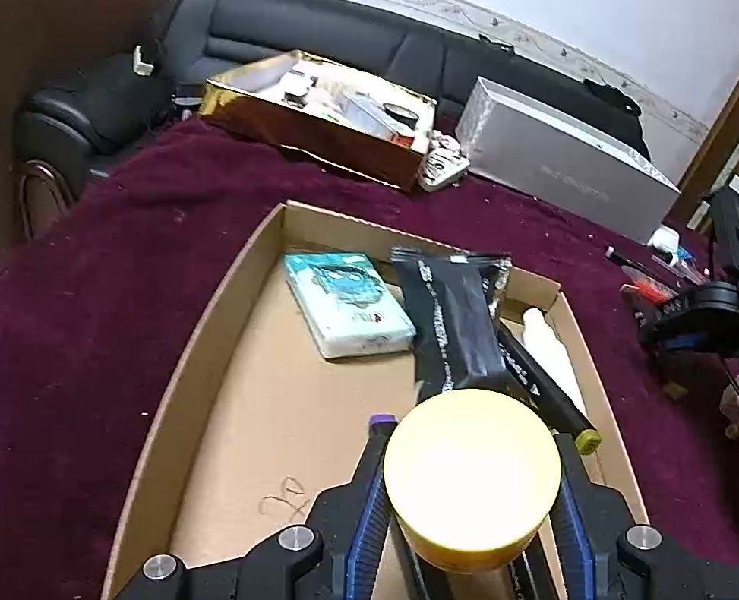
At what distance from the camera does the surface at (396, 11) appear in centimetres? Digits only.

144.6

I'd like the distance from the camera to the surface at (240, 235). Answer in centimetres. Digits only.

30.5

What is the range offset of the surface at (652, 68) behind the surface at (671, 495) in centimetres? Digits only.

121.7

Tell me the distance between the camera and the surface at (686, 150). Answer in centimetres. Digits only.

161.2

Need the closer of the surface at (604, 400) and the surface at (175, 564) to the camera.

surface at (175, 564)

